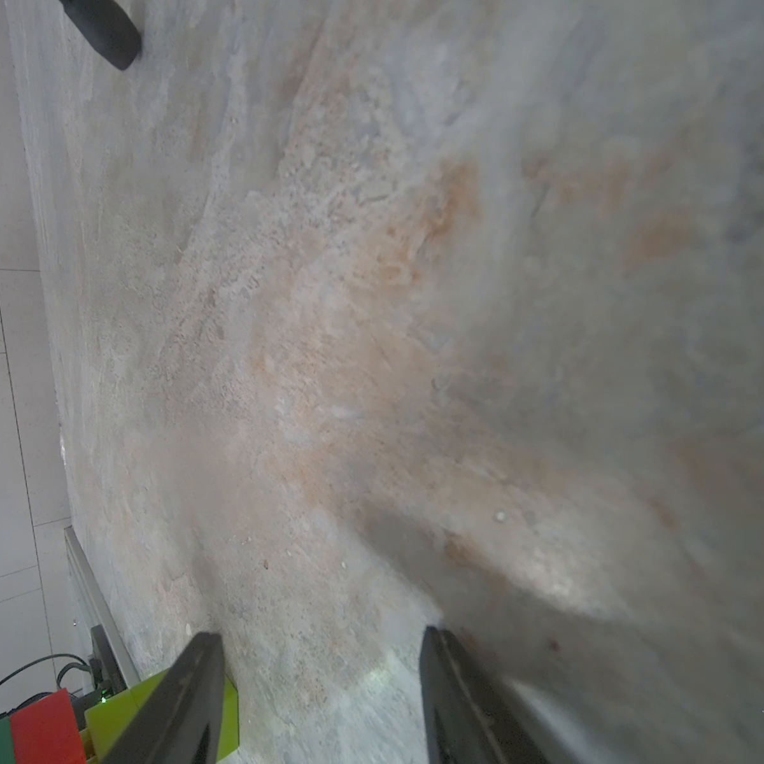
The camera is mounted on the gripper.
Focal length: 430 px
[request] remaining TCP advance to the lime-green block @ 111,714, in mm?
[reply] 48 millimeters
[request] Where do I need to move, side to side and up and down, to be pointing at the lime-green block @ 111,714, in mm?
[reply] left 92 millimeters, then down 110 millimeters
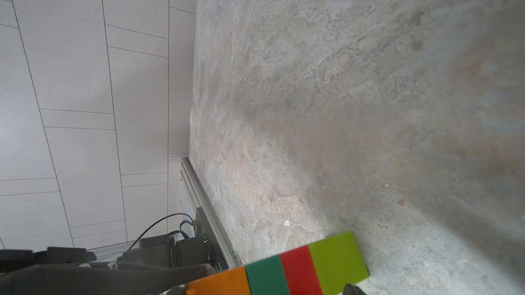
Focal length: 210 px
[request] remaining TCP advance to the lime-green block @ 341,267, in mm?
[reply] 35 millimeters
